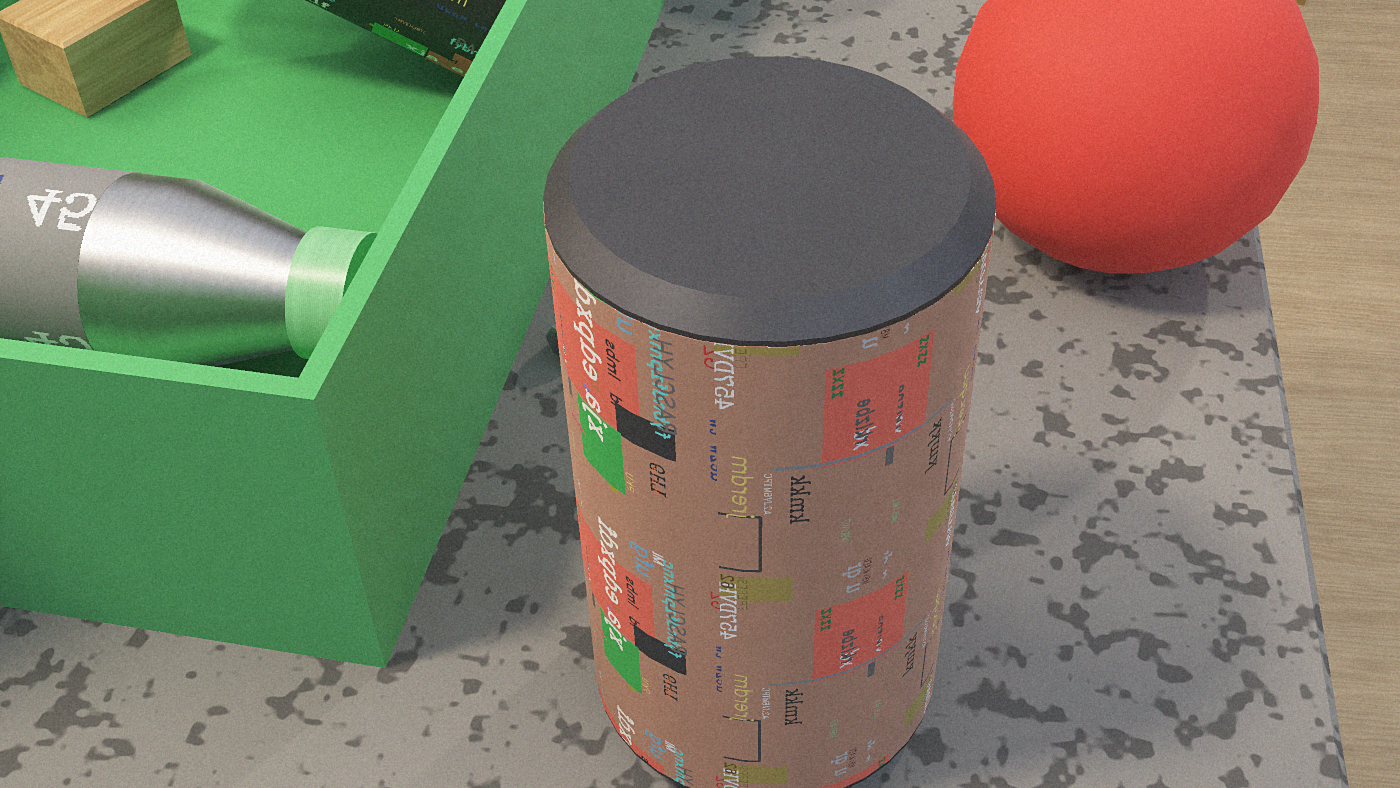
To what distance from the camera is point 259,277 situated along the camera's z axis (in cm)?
35.2

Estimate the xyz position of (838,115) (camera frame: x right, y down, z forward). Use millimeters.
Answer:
(21, -42, 243)

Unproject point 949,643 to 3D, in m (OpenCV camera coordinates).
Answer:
(0.050, 0.050, 0.323)

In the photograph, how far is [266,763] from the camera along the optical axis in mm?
307

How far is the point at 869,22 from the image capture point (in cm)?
48.8

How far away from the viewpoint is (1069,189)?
362 millimetres

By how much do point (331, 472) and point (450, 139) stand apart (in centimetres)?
7.7

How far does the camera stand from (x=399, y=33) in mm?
433

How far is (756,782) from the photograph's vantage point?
11.36 inches

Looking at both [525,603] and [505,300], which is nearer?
[525,603]

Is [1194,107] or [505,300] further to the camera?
[505,300]

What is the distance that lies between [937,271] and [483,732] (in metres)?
0.142

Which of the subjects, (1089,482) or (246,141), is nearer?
(1089,482)

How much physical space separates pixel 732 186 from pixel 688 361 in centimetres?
2.9

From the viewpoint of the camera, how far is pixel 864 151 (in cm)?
23.7

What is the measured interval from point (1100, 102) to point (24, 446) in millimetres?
229

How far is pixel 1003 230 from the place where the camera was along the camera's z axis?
41.6 cm

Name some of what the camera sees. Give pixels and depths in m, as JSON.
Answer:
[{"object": "can", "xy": [767, 408], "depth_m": 0.223}]
